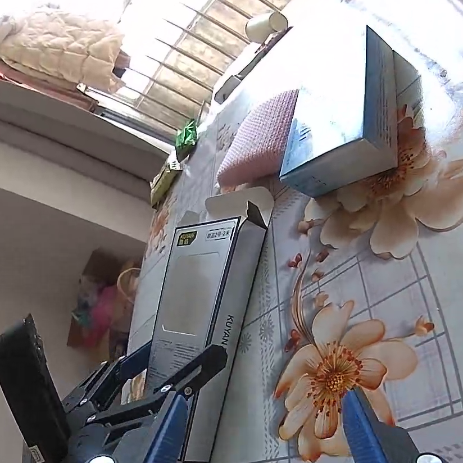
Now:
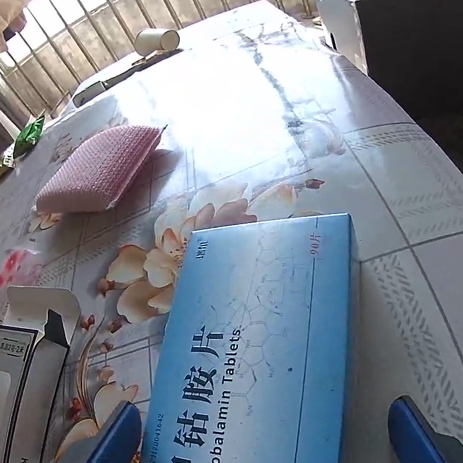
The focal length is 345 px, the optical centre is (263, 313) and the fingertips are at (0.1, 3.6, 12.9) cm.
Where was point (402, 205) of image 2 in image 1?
out of view
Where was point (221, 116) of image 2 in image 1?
[354, 62]
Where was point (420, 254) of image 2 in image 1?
out of view
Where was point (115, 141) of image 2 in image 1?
[274, 107]
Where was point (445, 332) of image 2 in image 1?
out of view
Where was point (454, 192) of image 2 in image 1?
out of view
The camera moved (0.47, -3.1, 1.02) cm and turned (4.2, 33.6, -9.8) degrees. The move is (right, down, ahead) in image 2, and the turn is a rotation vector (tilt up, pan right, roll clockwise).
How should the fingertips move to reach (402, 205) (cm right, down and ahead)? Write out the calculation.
Same point in image 1: out of view, so can't triangulate
Estimated depth: about 15.8 cm
Right of the camera: about 7.0 cm
Down from the camera: about -5.4 cm
From the fingertips = (right, down, depth) - fingertips = (7.0, -5.4, 15.8) - (0.1, 3.6, 12.9) = (6.9, -9.0, 2.9) cm
Is that point where the fingertips would close? no
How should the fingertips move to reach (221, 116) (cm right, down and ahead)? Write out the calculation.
Same point in image 1: (354, 62)
Lens distortion: too large to triangulate
Estimated depth: about 25.0 cm
Right of the camera: about -3.5 cm
Down from the camera: about -16.2 cm
From the fingertips = (right, down, depth) - fingertips = (-3.5, -16.2, 25.0) - (0.1, 3.6, 12.9) = (-3.6, -19.8, 12.1) cm
Is that point where the fingertips would close? no
